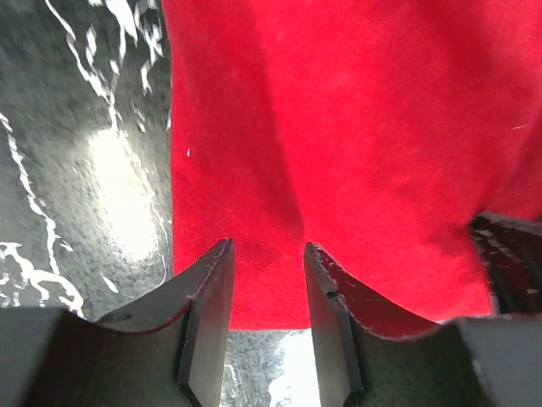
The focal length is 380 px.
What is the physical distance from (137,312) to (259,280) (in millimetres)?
123

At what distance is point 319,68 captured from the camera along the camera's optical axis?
0.168 meters

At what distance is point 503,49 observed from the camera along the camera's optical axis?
0.172m

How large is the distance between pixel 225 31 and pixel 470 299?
0.642 feet

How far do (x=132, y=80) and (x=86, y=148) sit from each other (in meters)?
0.036

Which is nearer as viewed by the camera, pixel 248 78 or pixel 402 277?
pixel 248 78

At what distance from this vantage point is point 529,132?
0.636 ft

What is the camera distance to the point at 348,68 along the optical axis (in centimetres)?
17.0

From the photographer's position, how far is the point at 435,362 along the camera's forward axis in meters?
0.041

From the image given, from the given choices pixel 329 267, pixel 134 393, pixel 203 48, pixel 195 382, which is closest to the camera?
pixel 134 393

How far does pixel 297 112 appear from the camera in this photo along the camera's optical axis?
0.568 feet

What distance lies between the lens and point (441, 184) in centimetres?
19.8

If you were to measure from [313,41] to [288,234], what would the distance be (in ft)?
0.299

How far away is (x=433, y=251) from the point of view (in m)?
0.207

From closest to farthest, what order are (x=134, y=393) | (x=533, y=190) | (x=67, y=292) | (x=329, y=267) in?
(x=134, y=393) < (x=329, y=267) < (x=67, y=292) < (x=533, y=190)

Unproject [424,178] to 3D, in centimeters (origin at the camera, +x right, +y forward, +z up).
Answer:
(8.0, 19.5, 1.3)

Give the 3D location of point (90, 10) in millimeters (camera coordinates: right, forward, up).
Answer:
(-72, 148, 77)

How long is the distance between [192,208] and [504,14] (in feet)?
0.543

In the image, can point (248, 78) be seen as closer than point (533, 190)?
Yes

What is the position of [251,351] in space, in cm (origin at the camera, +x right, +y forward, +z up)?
(-1.1, 21.6, -8.5)

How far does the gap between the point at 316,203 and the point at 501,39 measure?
113 mm

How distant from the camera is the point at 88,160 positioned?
16.7cm

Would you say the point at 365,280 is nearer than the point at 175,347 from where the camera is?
No
